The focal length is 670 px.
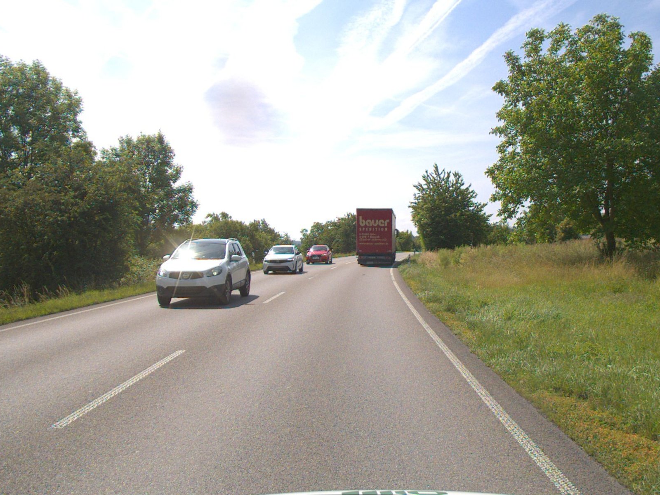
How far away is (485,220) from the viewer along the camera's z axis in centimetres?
6920

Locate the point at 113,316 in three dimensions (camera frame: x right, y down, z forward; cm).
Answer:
(-472, 143, 1478)

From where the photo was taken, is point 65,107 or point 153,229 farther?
point 153,229

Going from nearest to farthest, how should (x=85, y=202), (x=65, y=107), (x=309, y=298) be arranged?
(x=309, y=298) → (x=85, y=202) → (x=65, y=107)

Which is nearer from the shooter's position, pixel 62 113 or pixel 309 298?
pixel 309 298

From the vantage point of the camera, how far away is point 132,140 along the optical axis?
51.8 metres

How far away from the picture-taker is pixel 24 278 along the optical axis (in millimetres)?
24126

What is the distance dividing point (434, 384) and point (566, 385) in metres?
1.42

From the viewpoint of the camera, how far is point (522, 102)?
27022 millimetres

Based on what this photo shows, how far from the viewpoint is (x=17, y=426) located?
5.77 metres

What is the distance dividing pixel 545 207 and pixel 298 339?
62.5 ft

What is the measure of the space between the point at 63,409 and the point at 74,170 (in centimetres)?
2197

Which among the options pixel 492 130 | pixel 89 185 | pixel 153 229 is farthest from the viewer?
pixel 153 229

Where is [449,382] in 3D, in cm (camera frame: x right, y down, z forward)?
(136, 146, 750)

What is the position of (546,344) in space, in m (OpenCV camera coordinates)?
(2.87, 1.23, 8.73)

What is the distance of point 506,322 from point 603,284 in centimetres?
900

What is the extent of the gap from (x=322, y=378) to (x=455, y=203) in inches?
2436

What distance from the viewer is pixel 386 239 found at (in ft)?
152

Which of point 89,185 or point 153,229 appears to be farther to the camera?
point 153,229

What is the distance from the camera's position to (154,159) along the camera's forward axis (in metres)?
49.3

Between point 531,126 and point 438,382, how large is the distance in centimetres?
2244

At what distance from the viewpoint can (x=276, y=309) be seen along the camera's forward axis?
15741mm

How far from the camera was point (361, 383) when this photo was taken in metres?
7.47
